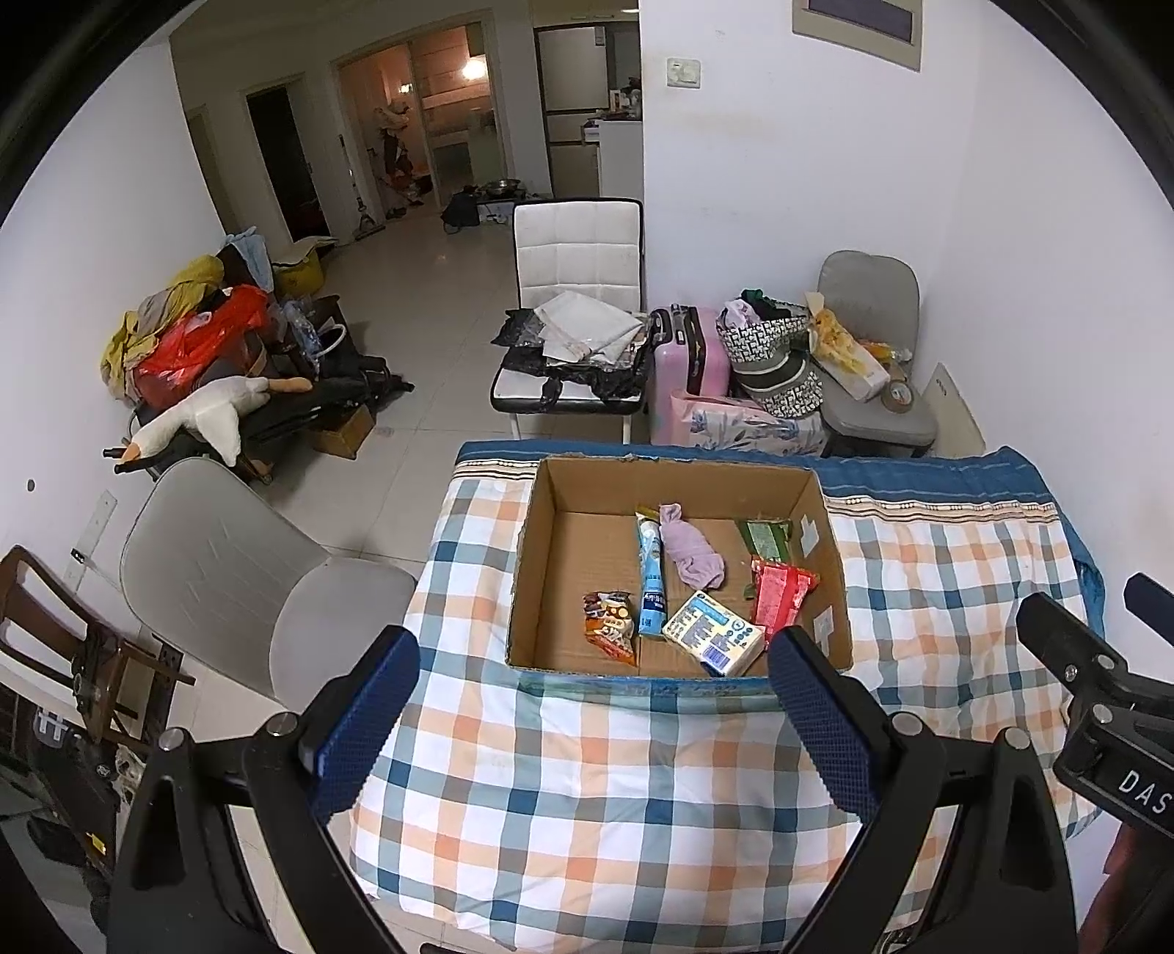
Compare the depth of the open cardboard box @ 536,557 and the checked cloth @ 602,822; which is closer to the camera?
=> checked cloth
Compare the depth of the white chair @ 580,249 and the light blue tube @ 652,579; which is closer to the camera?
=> light blue tube
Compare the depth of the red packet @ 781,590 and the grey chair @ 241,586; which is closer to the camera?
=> red packet
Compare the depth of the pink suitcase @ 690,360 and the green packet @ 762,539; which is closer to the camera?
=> green packet
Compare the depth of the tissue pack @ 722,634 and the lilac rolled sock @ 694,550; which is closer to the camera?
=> tissue pack
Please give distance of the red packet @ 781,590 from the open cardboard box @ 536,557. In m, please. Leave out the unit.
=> 0.276
